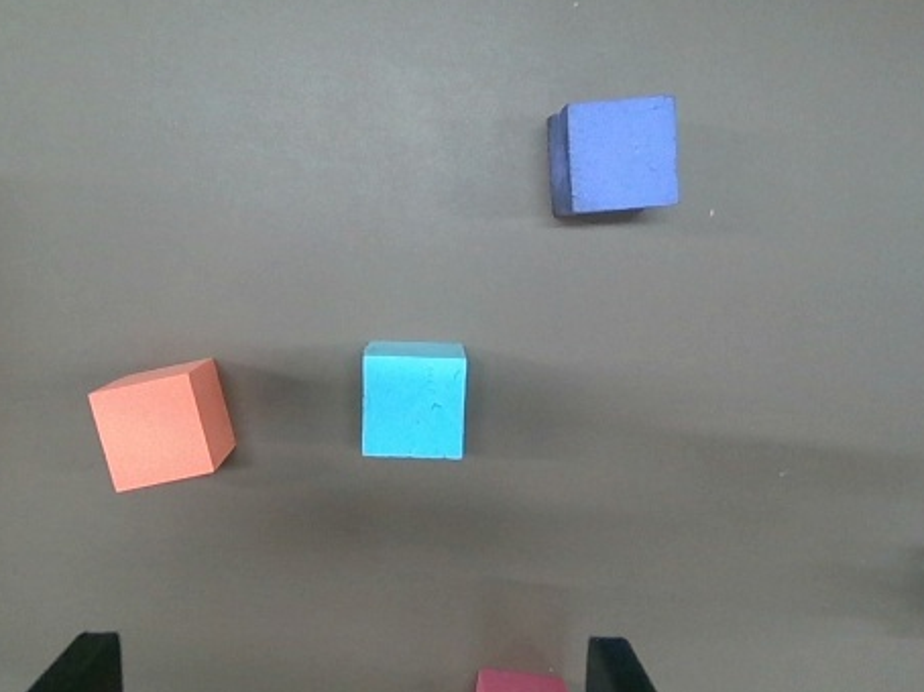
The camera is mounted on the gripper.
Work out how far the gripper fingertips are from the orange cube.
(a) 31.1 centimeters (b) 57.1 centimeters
a
